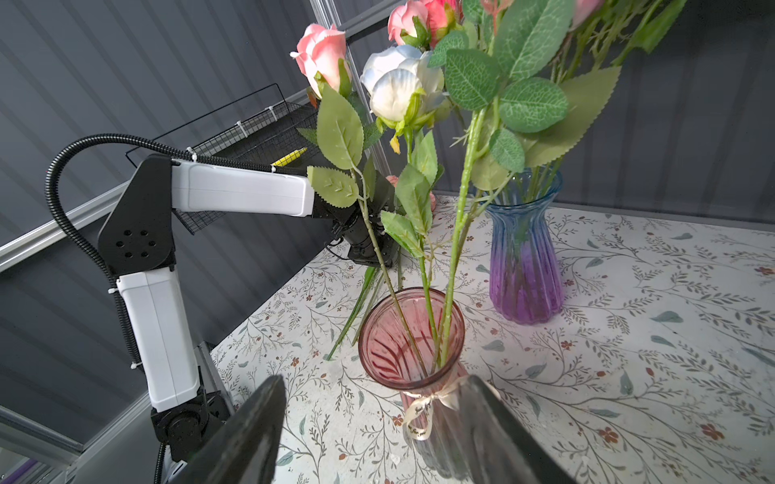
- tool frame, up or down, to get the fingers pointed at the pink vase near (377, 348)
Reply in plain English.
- In the end effector's frame, pointing straight at the pink vase near (377, 348) requires the gripper to move down.
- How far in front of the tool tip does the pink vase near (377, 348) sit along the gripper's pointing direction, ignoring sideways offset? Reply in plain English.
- For the fingertips to be even with the pink vase near (377, 348), the arm must advance 0.130 meters.
